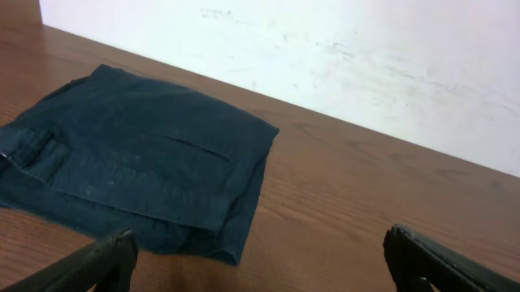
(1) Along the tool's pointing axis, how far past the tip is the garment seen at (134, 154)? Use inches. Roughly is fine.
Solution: That'd be 7 inches.
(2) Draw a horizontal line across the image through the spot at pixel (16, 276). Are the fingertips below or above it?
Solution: The fingertips appear above the spot at pixel (16, 276) in the image.
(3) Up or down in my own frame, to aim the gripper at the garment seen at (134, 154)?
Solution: Shift down.
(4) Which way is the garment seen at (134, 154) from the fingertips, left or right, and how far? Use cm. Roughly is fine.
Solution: My estimate is 13 centimetres left.
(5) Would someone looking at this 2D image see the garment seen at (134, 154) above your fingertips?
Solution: Yes.
